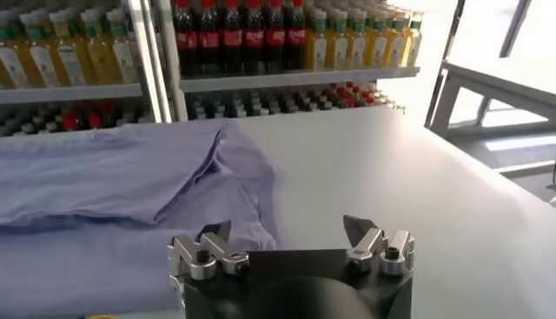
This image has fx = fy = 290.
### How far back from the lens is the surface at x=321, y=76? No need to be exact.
1000 millimeters.

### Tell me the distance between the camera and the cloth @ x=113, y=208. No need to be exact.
290 millimeters.

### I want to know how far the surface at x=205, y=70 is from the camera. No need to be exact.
940 millimeters.

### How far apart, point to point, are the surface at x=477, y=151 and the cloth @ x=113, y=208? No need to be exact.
2356 millimeters.

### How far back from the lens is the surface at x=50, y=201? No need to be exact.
298 millimeters.

